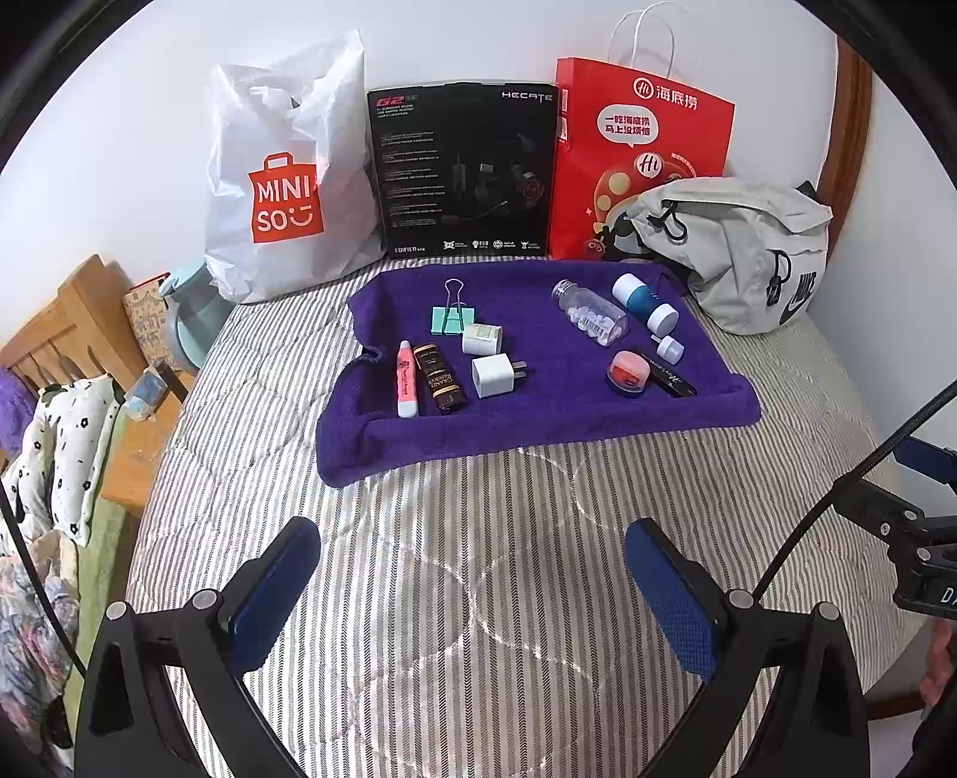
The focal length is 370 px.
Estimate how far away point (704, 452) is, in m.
0.274
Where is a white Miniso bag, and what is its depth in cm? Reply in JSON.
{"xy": [293, 214], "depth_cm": 32.1}
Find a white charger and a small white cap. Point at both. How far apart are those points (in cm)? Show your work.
White charger: pixel (493, 374), depth ≈ 29.2 cm
Small white cap: pixel (663, 319), depth ≈ 32.9 cm
Difference across the image ≈ 18.8 cm
Depth difference = 32.9 - 29.2 = 3.7 cm
Straight-line distance = √(difference across the image² + depth difference²) = √(18.8² + 3.7²) = 19.2 cm
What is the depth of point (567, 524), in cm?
24.6
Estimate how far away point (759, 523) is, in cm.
22.9
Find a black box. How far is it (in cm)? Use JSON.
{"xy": [463, 155], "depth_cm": 34.5}
